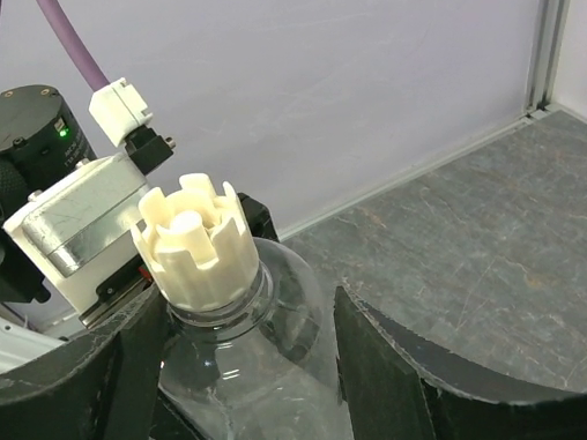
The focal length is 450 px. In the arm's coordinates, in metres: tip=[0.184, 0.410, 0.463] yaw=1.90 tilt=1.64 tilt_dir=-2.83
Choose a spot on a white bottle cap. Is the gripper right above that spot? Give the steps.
White bottle cap: pixel (195, 246)
Spot straight below the gripper: (250, 298)
Error right in the image ≈ -0.003 m
Error up in the image ≈ -0.009 m (as if seen from straight overhead; perspective puts the point's pixel above the landing spot)
Image right, in the arm's axes = (cos(yaw), sin(yaw)) = (cos(1.90), sin(1.90)) = (-0.323, 0.946)
Image up, in the arm's axes = (-sin(yaw), cos(yaw)) = (-0.946, -0.323)
Move = error right * image right + error up * image up = -0.003 * (-0.323, 0.946) + (-0.009) * (-0.946, -0.323) = (0.009, 0.000) m
Goal = tip + move = (0.184, 0.410) + (0.009, 0.000) = (0.193, 0.410) m
Distance to move = sqrt(0.009^2 + 0.000^2) = 0.009 m
Lined up (within 0.02 m)? 0.009 < 0.02, so yes
